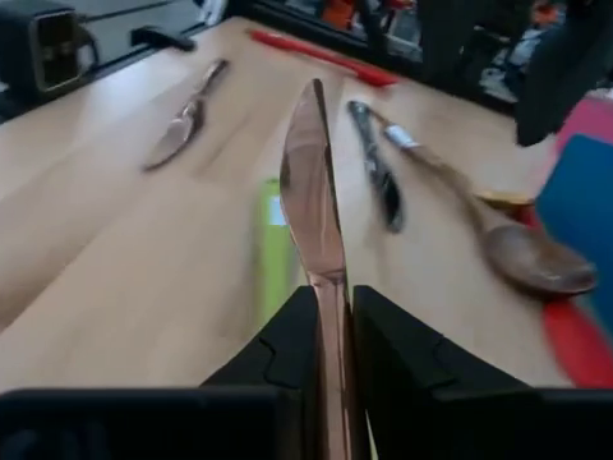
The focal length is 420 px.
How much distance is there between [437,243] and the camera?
278 millimetres

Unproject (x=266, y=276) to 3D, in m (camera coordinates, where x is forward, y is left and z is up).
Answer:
(0.188, 0.019, -0.021)

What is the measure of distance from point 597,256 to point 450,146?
19.8 cm

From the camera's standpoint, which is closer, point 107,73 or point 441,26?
point 441,26

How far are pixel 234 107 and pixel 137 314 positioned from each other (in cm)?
23.0

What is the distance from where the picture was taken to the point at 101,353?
5.63 inches

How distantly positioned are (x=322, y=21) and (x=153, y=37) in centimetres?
32.9

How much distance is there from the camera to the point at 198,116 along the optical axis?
0.311 metres

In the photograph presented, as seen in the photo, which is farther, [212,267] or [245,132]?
[245,132]

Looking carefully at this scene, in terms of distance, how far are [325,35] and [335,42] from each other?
0.019m

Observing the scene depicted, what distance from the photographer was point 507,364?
8.16 inches

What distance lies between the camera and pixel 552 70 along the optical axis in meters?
0.170

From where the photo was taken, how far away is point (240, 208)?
23.7 centimetres

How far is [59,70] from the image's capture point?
257 mm

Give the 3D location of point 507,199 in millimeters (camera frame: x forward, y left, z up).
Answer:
(328, -157, 23)

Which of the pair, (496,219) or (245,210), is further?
(496,219)

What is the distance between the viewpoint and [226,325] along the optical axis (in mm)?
171

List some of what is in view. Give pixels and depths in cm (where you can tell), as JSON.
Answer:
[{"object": "copper knife", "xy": [316, 203]}, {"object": "dark utensil", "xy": [377, 173], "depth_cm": 32.8}, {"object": "wooden spoon", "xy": [494, 230], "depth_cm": 29.2}]
